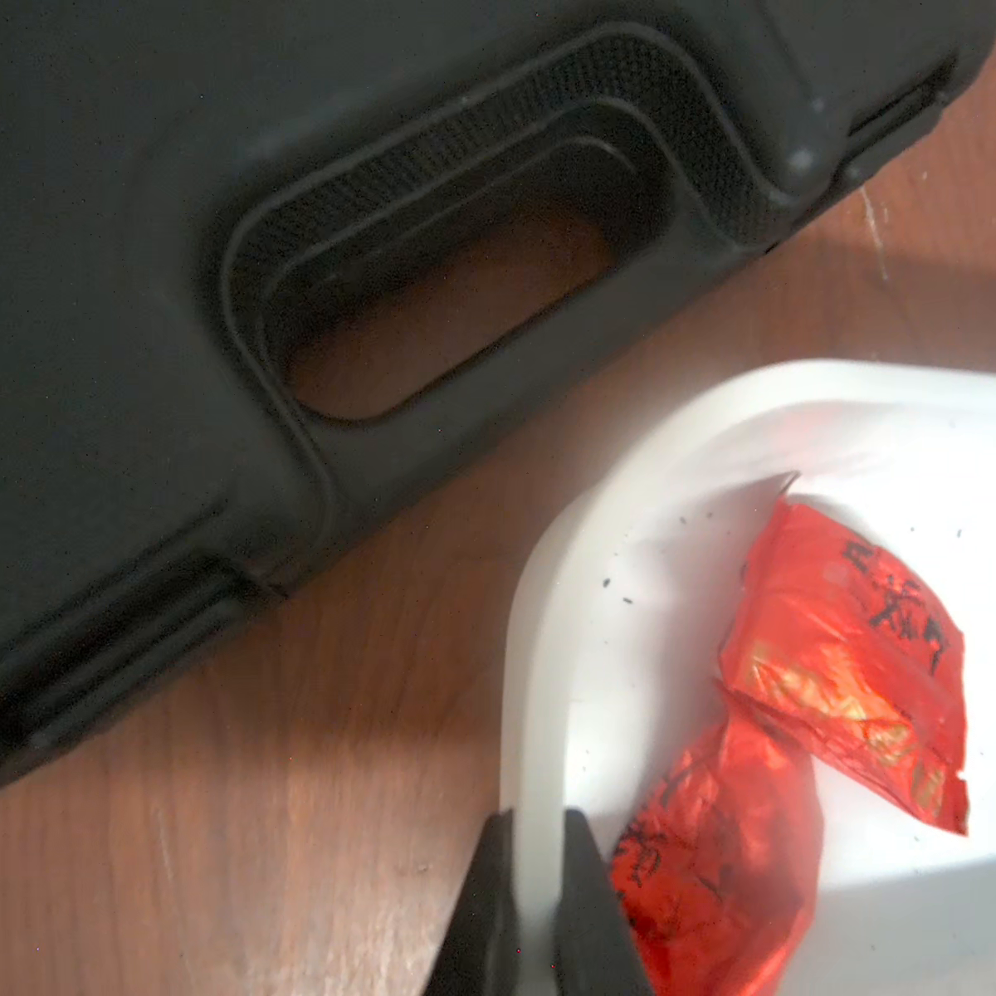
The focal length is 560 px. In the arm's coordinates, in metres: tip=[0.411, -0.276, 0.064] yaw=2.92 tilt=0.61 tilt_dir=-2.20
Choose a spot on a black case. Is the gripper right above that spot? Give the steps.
Black case: pixel (77, 202)
Where the gripper would land: (489, 740)
Offset right in the picture ≈ -0.065 m
Offset up in the picture ≈ 0.085 m
Picture right, in the arm's axes = (cos(yaw), sin(yaw)) = (cos(2.92), sin(2.92)) = (-0.976, 0.220)
Picture up, in the arm's axes = (-sin(yaw), cos(yaw)) = (-0.220, -0.976)
Move = offset right × picture right + offset up × picture up = -0.065 × (-0.976, 0.220) + 0.085 × (-0.220, -0.976) = (0.045, -0.097) m
Goal = tip + move = (0.411, -0.276) + (0.045, -0.097) = (0.456, -0.373) m
Length of the move = √(0.045² + (-0.097)²) = 0.107 m
Lined up (within 0.02 m)? 0.107 ≥ 0.02, so no
